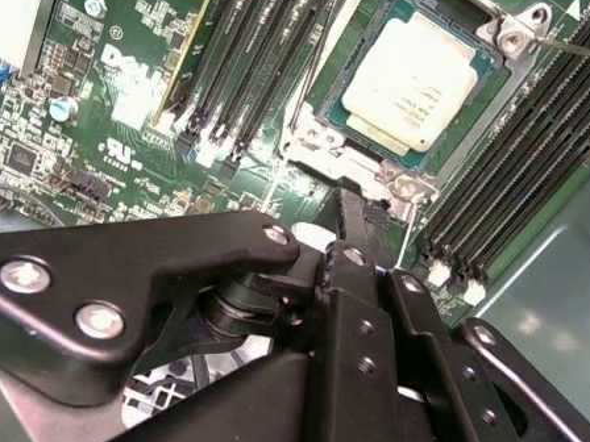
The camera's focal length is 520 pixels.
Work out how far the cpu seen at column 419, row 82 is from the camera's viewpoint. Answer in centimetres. 20.2
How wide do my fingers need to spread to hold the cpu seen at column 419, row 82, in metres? 0.043
